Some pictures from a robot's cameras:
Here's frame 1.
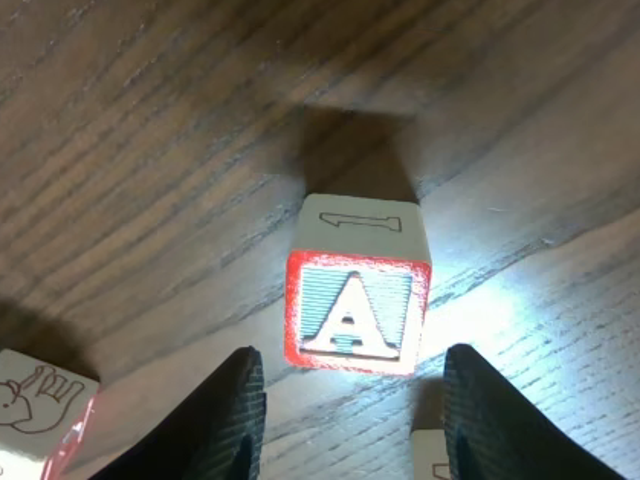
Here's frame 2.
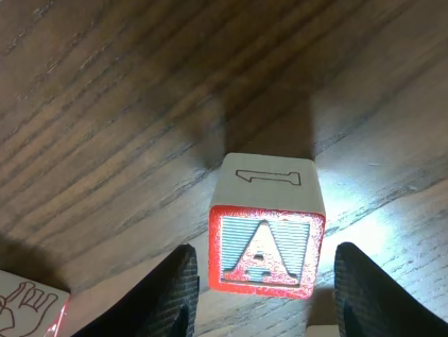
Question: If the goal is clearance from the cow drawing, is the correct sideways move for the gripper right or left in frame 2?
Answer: right

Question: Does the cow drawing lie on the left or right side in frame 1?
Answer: left

